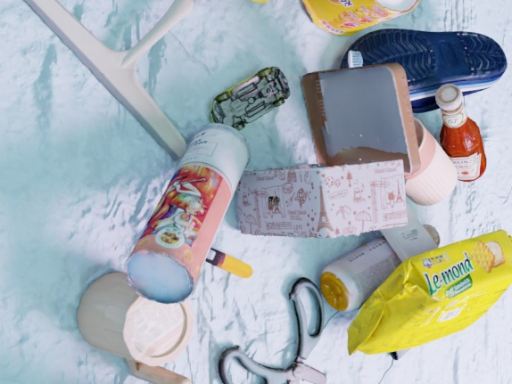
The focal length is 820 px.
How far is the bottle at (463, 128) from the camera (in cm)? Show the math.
Opposite edges: (437, 90), (479, 177)
True size across the line of sight ≈ 13.3 cm
Apparent size = √((479 − 437)² + (177 − 90)²) = 97 px
Distance from the camera = focal length × true size ÷ apparent size = 820 × 13.3 ÷ 97 = 112.4 cm
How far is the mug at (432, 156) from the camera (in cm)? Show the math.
Opposite edges: (429, 131), (417, 204)
True size across the line of sight ≈ 10.1 cm
Apparent size = √((429 − 417)² + (204 − 131)²) = 74 px
Distance from the camera = focal length × true size ÷ apparent size = 820 × 10.1 ÷ 74 = 111.9 cm
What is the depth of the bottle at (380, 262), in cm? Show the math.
Opposite edges: (329, 306), (431, 225)
True size across the line of sight ≈ 17.3 cm
Apparent size = √((431 − 329)² + (306 − 225)²) = 130 px
Distance from the camera = focal length × true size ÷ apparent size = 820 × 17.3 ÷ 130 = 109.1 cm
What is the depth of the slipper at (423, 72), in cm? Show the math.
Opposite edges: (339, 65), (504, 73)
True size across the line of sight ≈ 22.5 cm
Apparent size = √((504 − 339)² + (73 − 65)²) = 165 px
Distance from the camera = focal length × true size ÷ apparent size = 820 × 22.5 ÷ 165 = 111.8 cm
